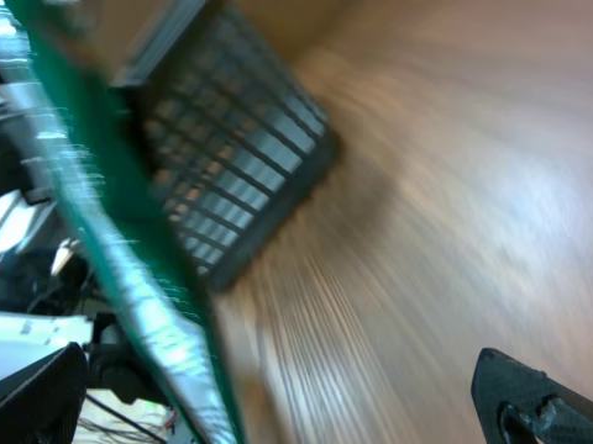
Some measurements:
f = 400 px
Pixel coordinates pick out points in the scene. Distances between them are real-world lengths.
The spot at (416, 146) and the spot at (314, 426) are 33.1 cm apart.
The camera's distance to the spot at (236, 163) is greater than its distance to the spot at (404, 188) by 7.3 cm.
As far as I can tell, the spot at (235, 221) is 58.1 cm from the camera.
The estimated depth of the spot at (416, 146) from the camera is 48.6 cm.
The depth at the spot at (314, 426) is 39.2 cm.
The camera sees the spot at (271, 116) at a depth of 53.1 cm.
